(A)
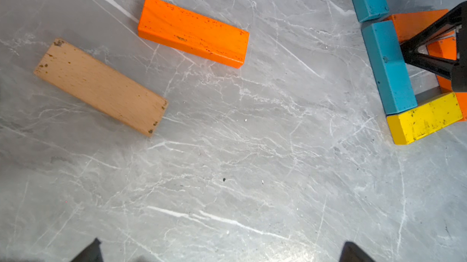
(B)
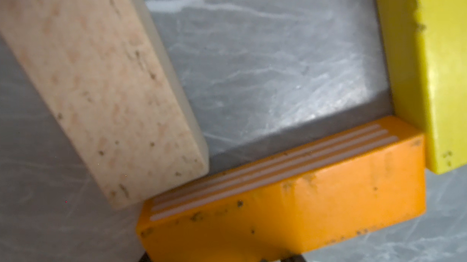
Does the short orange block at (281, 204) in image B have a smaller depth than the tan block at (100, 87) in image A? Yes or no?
yes
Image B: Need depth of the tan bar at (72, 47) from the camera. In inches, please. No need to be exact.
about 2in
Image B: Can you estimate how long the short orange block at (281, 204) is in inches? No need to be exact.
about 3in
